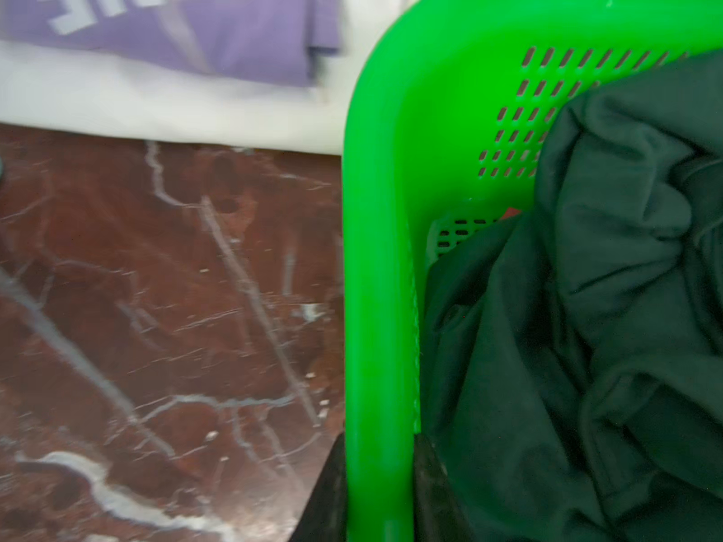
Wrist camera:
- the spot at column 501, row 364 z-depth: 12 cm
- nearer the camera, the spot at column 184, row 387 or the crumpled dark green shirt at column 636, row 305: the crumpled dark green shirt at column 636, row 305
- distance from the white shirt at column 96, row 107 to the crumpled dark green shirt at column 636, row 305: 28 cm
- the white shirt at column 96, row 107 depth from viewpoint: 18 cm
